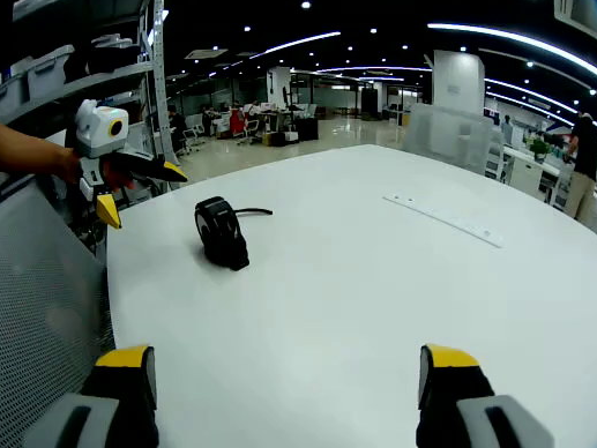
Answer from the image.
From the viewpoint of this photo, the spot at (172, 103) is 5.000 metres away.
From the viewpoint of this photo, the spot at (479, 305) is 0.245 metres away.
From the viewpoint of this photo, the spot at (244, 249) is 0.338 metres away.
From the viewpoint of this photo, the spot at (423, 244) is 0.377 metres away.
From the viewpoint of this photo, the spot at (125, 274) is 0.317 metres away.
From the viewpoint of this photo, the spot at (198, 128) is 5.099 metres away.
